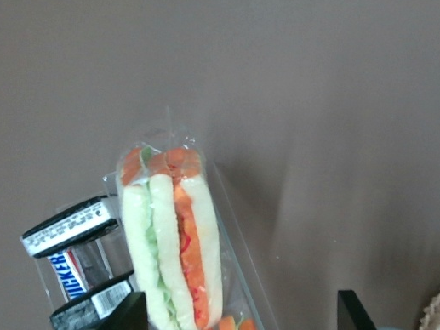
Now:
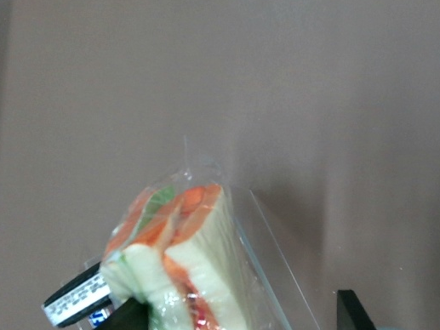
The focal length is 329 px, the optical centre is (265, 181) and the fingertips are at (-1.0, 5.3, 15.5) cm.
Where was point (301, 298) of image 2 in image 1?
[250, 260]
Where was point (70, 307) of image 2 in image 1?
[47, 240]
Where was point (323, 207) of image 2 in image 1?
[278, 185]
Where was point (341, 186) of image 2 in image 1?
[295, 169]
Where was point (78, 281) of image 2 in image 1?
[57, 218]
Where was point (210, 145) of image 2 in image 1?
[182, 117]
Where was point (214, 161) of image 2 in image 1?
[188, 129]
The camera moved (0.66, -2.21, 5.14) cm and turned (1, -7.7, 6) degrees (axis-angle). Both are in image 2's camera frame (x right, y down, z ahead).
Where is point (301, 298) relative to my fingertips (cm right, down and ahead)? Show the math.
Same point in image 1: (250, 260)
Lens distortion: small
With the camera's turn undone = (250, 260) rotated by (-1, 7.7, -6) degrees = (303, 265)
Disparity in y = 265 - 298 = -33 px
Pixels from centre = 265 - 181 = 84 px
Depth = (focal length * move down - pixels from centre * move ahead) / disparity = (329 * (-2.21) - 84 * 5.14) / (-33) = (-727.09 - 431.76) / (-33) = -1158.85 / (-33) = 35.1 cm
Right of the camera = (x - centre x) * depth / focal length = (301 - 265) * 35.1 / 329 = 3.8 cm
Down from the camera = (y - centre y) * depth / focal length = (298 - 181) * 35.1 / 329 = 12.5 cm
From the fingertips = (right, down, depth) - fingertips = (3.8, 12.5, 35.1) - (-1.0, 5.3, 15.5) = (4.8, 7.2, 19.6) cm
Would closing now pinch that exact spot? no
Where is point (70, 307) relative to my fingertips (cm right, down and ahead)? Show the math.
Same point in image 1: (47, 240)
Lens distortion: small
With the camera's turn undone = (47, 240) rotated by (-1, 7.7, -6) degrees = (112, 260)
Disparity in y = 260 - 307 = -47 px
Pixels from centre = 260 - 181 = 79 px
Depth = (focal length * move down - pixels from centre * move ahead) / disparity = (329 * (-2.21) - 79 * 5.14) / (-47) = (-727.09 - 406.06) / (-47) = -1133.15 / (-47) = 24.1 cm
Right of the camera ≈ -14.6 cm
Down from the camera ≈ 9.3 cm
From the fingertips = (right, down, depth) - fingertips = (-14.6, 9.3, 24.1) - (-1.0, 5.3, 15.5) = (-13.6, 4.0, 8.6) cm
Would closing now pinch that exact spot? no
